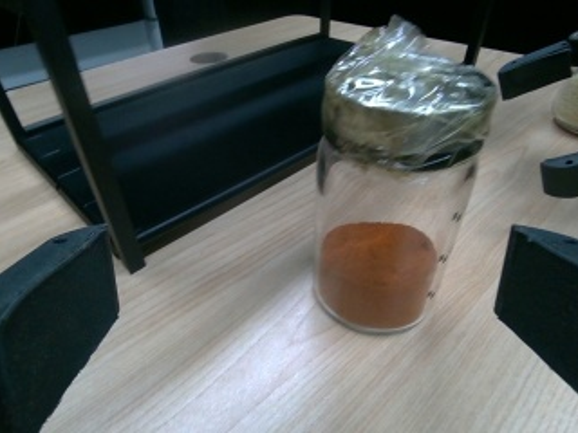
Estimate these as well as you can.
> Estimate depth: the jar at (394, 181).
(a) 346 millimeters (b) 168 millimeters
b
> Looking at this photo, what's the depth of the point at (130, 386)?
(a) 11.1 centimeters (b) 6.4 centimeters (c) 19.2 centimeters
c
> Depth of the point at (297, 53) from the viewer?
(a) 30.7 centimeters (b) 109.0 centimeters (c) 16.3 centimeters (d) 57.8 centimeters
d
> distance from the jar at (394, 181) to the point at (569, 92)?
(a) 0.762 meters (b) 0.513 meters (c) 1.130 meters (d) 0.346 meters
d
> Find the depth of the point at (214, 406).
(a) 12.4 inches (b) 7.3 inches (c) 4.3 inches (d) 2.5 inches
b
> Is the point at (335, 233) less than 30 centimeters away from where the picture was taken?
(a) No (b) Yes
b
